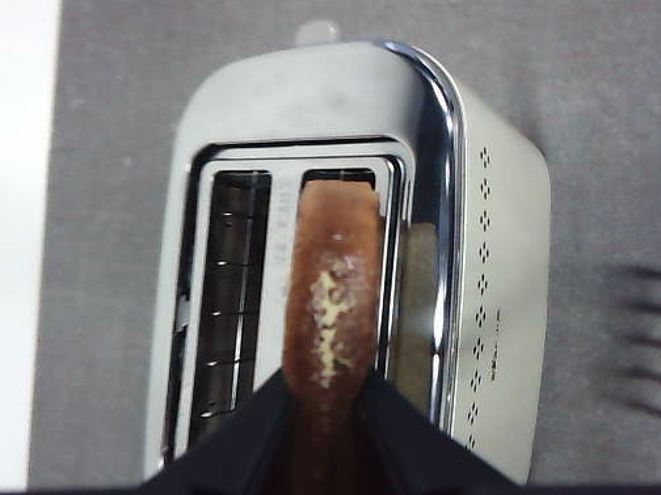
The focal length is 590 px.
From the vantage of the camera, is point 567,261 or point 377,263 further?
point 567,261

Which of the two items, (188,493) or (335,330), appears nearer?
(188,493)

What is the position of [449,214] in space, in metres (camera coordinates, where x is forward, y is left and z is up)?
(0.228, -0.045, 0.013)

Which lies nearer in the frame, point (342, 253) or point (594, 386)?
point (342, 253)

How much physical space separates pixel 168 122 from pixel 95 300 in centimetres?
20.1

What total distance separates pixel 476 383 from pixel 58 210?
0.55m

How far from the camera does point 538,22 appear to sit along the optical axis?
391 millimetres

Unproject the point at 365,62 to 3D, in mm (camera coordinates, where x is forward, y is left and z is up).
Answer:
(249, -14, 77)

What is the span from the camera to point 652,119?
35.1 cm

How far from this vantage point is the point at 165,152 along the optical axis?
57.1 cm

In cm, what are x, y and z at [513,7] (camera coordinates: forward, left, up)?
(40.0, -12.1, 16.0)

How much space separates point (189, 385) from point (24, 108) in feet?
1.62

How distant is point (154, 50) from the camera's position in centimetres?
59.0

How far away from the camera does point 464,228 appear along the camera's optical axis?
0.764 feet

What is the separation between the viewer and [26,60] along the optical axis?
64.9cm

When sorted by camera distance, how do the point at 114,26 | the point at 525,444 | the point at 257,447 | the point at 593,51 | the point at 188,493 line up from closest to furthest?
1. the point at 188,493
2. the point at 257,447
3. the point at 525,444
4. the point at 593,51
5. the point at 114,26

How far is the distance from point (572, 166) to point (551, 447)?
17.4 cm

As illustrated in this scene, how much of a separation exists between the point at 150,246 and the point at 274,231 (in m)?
0.34

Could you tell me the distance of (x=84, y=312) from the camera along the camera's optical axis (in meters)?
0.62

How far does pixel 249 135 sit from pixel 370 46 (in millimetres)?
70

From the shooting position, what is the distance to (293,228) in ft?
0.86

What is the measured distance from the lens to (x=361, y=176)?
0.806ft

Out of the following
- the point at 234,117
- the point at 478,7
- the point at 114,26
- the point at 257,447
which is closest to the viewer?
the point at 257,447
